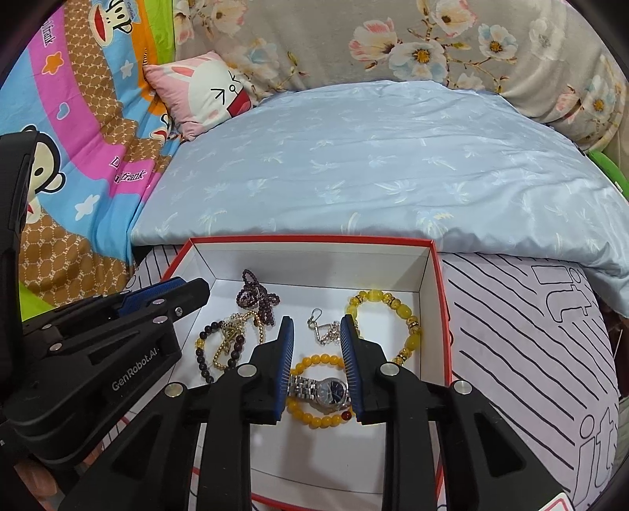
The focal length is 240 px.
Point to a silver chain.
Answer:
[332,333]

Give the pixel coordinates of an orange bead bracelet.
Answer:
(315, 420)

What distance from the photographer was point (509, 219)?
21.3 cm

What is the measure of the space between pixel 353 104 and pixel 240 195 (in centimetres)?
50.9

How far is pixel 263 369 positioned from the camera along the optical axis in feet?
0.271

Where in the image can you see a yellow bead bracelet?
(400, 315)

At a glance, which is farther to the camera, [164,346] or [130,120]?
[130,120]

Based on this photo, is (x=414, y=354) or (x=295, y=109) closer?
(x=414, y=354)

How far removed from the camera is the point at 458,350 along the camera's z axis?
167 mm

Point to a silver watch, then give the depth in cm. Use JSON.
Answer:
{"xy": [320, 388], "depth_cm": 16.5}

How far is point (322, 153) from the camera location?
36.7cm

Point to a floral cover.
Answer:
(393, 43)

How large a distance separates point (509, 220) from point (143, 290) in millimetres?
351

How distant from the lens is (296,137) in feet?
1.438

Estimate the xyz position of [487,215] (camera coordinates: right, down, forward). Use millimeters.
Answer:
(193, -55, 220)

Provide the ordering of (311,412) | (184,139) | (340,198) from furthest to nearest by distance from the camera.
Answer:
(184,139), (340,198), (311,412)

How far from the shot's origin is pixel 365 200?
10.38 inches

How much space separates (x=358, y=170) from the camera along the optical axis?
314mm

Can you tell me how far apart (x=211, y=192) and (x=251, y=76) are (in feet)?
2.543

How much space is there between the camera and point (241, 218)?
0.278 metres

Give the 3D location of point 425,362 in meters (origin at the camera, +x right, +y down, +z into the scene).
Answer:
(0.080, 0.071, 0.155)

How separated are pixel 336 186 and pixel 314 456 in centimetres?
28.5
